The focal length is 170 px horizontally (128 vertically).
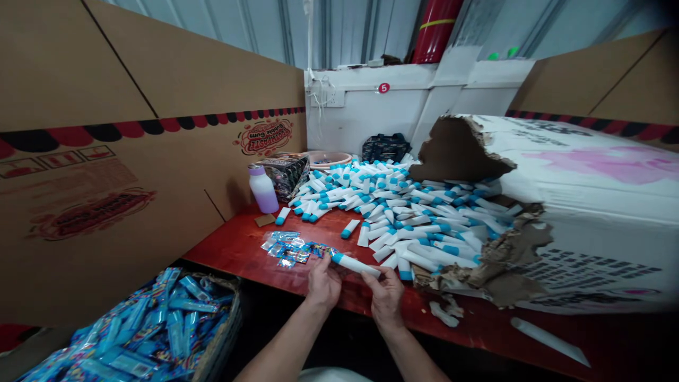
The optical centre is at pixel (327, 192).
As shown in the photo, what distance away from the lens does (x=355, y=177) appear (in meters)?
0.729

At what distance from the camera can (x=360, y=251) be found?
0.486 meters

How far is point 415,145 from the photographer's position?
0.852 meters

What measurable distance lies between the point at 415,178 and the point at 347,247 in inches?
20.14

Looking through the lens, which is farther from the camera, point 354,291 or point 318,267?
point 354,291

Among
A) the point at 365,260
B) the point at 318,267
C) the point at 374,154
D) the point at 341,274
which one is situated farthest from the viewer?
the point at 374,154

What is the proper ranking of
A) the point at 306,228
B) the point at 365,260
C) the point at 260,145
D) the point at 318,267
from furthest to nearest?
the point at 260,145 → the point at 306,228 → the point at 365,260 → the point at 318,267

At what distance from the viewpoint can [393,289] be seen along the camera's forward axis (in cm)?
30.0

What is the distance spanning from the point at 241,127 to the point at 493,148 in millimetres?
639

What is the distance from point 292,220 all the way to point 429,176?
24.05 inches

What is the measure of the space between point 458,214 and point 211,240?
81.0 centimetres

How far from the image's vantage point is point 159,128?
34.1 centimetres

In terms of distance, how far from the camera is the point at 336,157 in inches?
40.10

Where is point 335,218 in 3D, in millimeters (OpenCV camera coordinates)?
(30, 129, 618)

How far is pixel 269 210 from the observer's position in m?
0.627

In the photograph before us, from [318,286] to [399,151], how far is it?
0.784 metres

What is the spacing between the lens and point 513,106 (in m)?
0.650

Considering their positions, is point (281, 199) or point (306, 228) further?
point (281, 199)

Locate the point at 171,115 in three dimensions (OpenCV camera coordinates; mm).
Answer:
(-328, -213, 351)

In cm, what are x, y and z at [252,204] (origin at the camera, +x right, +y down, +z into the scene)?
(-30.7, 6.7, 68.5)

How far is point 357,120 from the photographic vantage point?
89.0 cm

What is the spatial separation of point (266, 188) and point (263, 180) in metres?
0.043

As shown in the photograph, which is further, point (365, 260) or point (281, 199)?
point (281, 199)
